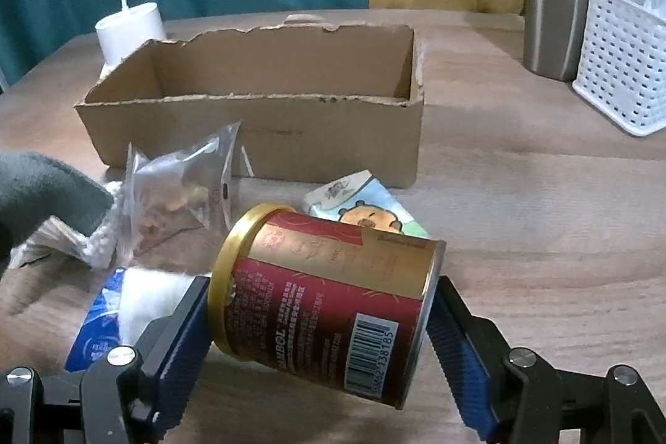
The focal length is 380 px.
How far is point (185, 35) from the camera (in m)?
0.52
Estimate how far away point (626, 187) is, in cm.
21.5
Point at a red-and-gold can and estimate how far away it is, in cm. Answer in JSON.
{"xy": [324, 301], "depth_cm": 9.2}
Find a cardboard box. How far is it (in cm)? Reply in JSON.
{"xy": [324, 101], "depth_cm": 20.5}
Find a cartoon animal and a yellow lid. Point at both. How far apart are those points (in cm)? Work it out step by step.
Cartoon animal: pixel (364, 215), depth: about 19.9 cm
Yellow lid: pixel (241, 235), depth: about 10.7 cm
Difference in the image plane: about 4.6 cm
Depth difference = 19.9 - 10.7 = 9.2 cm
Total distance = sqrt(difference in the image plane^2 + depth difference^2) = sqrt(4.6^2 + 9.2^2) = 10.3 cm
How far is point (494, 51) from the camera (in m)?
0.39
